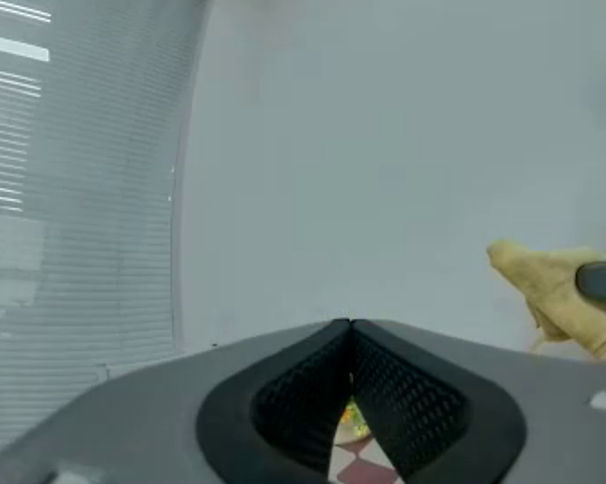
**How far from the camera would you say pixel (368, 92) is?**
It's about 23.7in away.

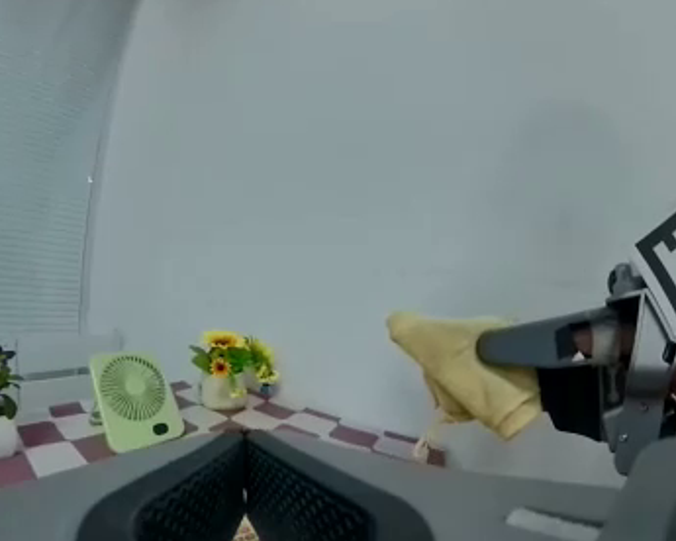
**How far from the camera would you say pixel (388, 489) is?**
It's about 2.7in away.

